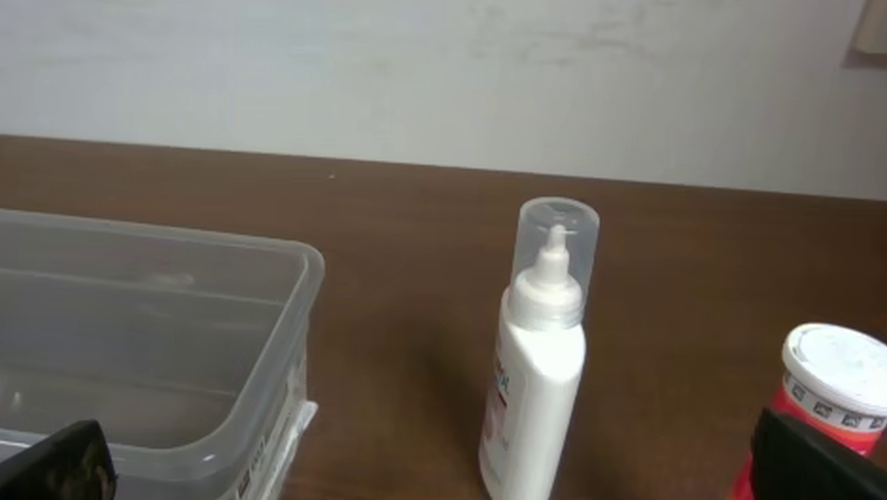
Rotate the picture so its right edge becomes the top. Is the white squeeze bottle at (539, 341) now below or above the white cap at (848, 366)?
below

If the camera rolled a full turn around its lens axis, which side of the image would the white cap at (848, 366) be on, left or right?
right

